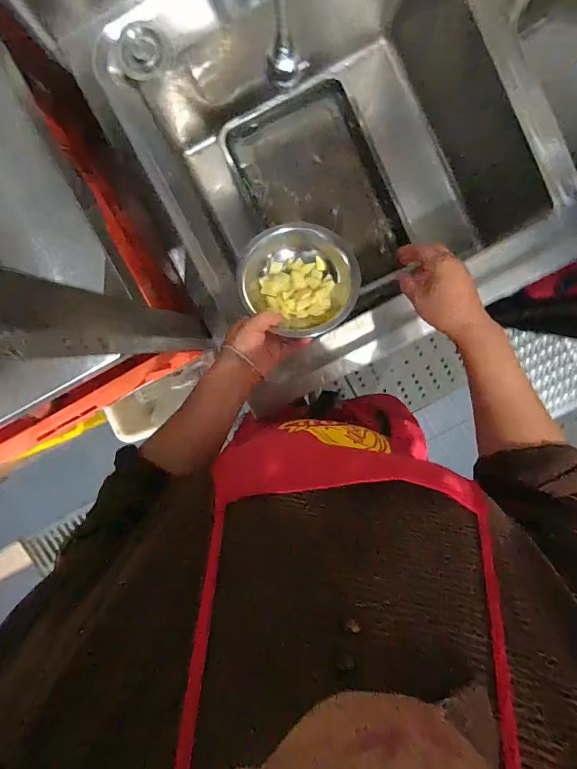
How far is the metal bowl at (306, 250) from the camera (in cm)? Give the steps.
Endpoints: (237, 281), (361, 281)
Physical size ≈ 17.8 cm
Apparent size = 361 − 237 = 124 px
Focal length ≈ 390 px
Distance from the camera = focal length × physical size ÷ apparent size = 390 × 17.8 ÷ 124 = 56.0 cm
